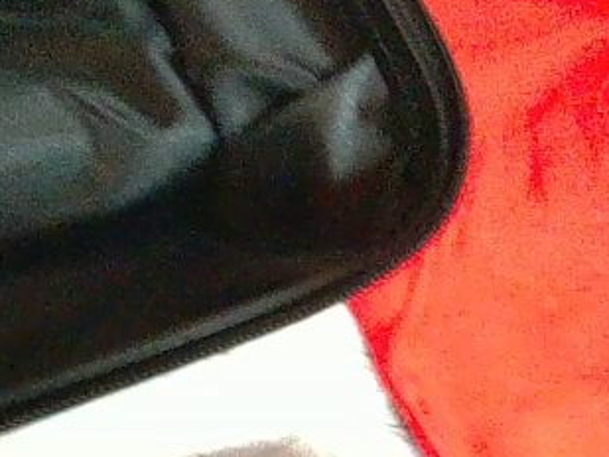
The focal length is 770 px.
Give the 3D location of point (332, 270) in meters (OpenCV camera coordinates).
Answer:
(0.006, 0.010, 0.182)

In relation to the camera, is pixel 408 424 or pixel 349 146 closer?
pixel 349 146

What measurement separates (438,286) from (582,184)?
0.286 feet

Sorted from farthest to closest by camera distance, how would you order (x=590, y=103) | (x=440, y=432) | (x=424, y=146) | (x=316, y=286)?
(x=590, y=103) → (x=440, y=432) → (x=424, y=146) → (x=316, y=286)

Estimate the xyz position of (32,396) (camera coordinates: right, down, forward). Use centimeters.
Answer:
(-5.4, 3.3, 14.8)

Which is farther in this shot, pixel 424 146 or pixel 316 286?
pixel 424 146

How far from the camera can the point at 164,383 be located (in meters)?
0.255

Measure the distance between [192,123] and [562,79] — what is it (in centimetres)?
18.6

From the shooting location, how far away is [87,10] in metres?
0.250

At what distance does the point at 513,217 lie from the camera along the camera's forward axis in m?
0.316

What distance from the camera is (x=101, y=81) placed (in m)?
0.242

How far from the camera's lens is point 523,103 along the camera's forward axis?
1.110 ft

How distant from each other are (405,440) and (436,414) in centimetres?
1.5

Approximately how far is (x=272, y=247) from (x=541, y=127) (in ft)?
0.536

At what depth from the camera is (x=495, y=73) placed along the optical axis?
33.7 centimetres

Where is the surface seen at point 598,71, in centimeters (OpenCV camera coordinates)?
(13.1, -7.0, 35.4)

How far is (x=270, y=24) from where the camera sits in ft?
0.765

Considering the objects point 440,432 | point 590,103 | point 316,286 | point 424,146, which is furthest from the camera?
point 590,103

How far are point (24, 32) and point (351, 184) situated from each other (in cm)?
12.1

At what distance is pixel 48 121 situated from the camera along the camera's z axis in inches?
9.33

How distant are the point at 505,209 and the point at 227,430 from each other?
0.143 metres

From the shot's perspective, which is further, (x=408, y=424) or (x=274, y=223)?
(x=408, y=424)

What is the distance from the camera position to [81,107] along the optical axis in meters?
0.239
